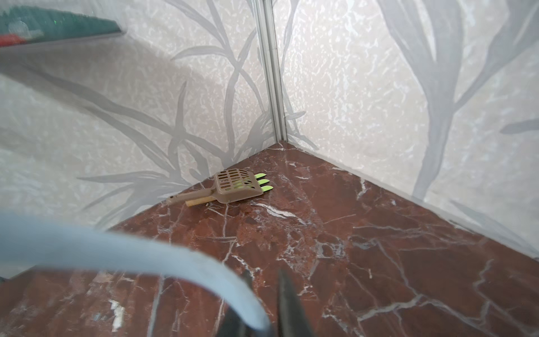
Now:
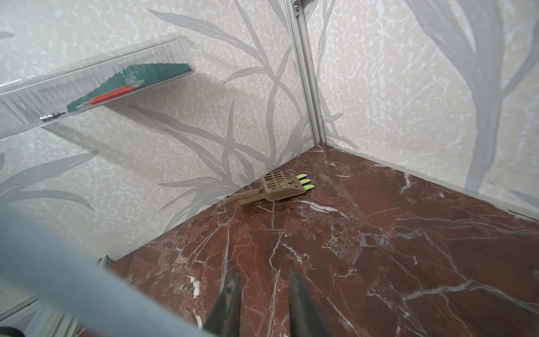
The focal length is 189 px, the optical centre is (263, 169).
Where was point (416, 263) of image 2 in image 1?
[371, 276]
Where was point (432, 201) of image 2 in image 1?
[385, 209]
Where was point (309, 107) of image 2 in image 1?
[272, 101]
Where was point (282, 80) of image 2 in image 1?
[244, 67]
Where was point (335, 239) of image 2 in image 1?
[291, 249]
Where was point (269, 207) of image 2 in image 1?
[222, 210]
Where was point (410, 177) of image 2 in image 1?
[365, 182]
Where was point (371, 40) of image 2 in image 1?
[338, 35]
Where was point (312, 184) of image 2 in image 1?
[271, 186]
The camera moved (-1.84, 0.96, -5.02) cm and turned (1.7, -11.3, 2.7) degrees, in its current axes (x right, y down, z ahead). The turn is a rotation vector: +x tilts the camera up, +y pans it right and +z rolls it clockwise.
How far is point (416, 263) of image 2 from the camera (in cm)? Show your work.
Same point in image 1: (371, 276)
Lens distortion: small, but non-square pixels can throw off triangulation
Estimated depth ≈ 26.1 cm
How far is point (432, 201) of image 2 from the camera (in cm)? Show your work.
Same point in image 1: (385, 209)
Lens distortion: small
Corrected for the turn = (385, 209) rotated by (-1.7, 11.3, -2.7) degrees = (450, 215)
Disparity in x = 450 − 432 = 18 px
Pixels from centre = 450 − 263 = 187 px
Depth = (focal length × move right − pixels from centre × move ahead) / disparity = (189 × (-1.84) − 187 × (-5.02)) / 18 = (-347.76 − (-938.74)) / 18 = 590.98 / 18 = 32.8 cm
